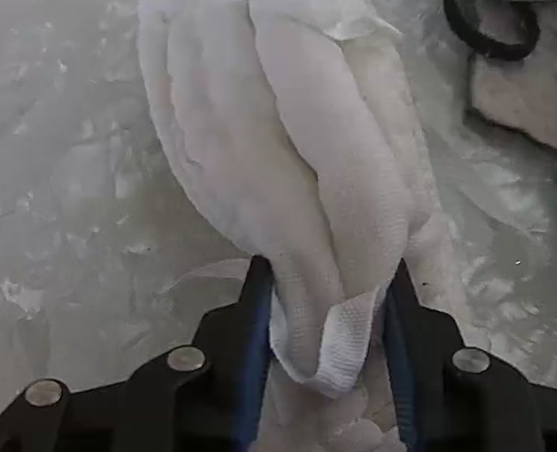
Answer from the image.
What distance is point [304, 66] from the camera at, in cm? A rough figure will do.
11 cm
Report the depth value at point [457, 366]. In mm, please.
77 mm
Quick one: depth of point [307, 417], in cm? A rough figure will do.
12 cm
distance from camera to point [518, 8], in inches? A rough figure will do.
7 in
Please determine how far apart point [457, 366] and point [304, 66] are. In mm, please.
79 mm
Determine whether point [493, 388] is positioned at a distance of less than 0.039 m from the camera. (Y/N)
N
